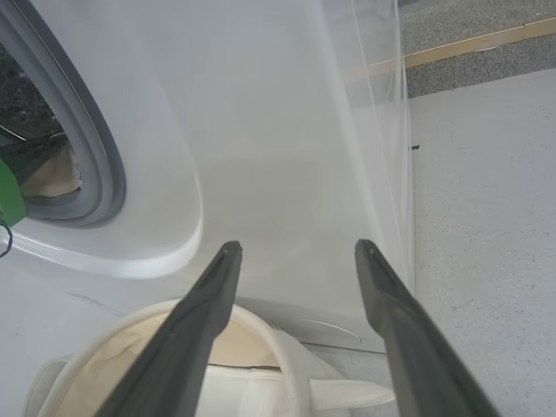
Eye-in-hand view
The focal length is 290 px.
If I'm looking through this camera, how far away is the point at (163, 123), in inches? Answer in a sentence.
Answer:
The distance between the lens and the point at (163, 123) is 6.1 in.
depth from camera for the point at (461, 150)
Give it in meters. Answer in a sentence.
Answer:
The distance from the camera to the point at (461, 150) is 0.558 m.
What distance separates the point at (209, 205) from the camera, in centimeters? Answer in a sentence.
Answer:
Relative to the camera, the point at (209, 205) sits at a depth of 17.4 cm.
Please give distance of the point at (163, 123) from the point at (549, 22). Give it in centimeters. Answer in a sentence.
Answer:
The Euclidean distance from the point at (163, 123) to the point at (549, 22) measures 81.5 cm.
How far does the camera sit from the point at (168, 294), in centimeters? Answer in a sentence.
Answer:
The point at (168, 294) appears at a camera distance of 35.0 cm.
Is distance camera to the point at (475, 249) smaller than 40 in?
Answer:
Yes.
